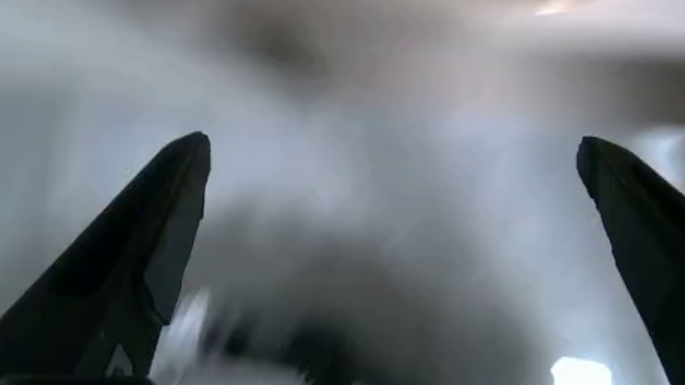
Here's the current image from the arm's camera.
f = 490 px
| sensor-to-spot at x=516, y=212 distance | 625 millimetres |
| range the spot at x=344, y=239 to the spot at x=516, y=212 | 229 millimetres |
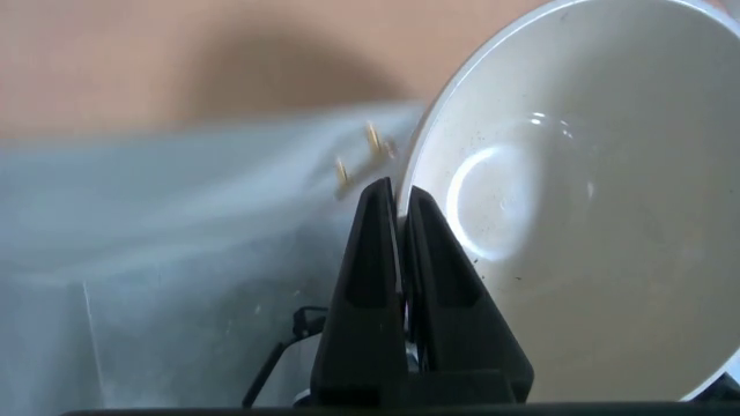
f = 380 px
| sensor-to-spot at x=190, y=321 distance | 808 millimetres |
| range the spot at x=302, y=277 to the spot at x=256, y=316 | 140 millimetres |
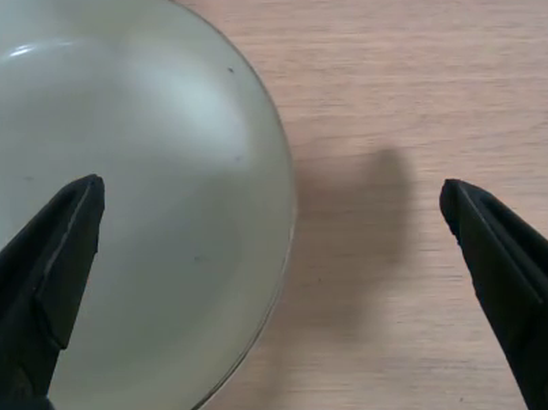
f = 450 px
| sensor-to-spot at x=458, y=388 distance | 158 millimetres |
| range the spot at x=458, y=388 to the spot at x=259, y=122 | 116 millimetres |
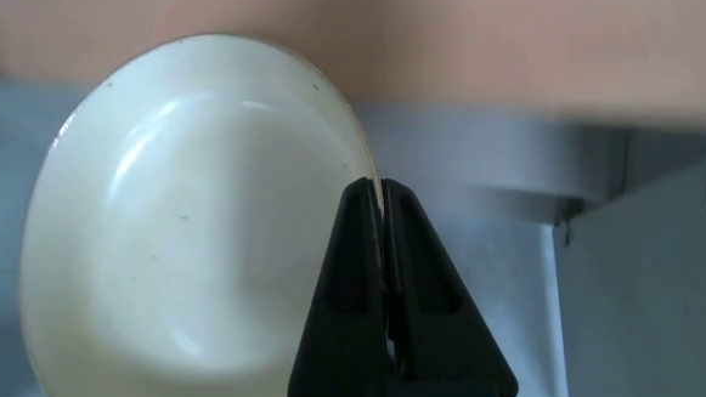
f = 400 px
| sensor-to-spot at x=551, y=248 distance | 858 millimetres |
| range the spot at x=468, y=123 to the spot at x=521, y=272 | 471 millimetres |
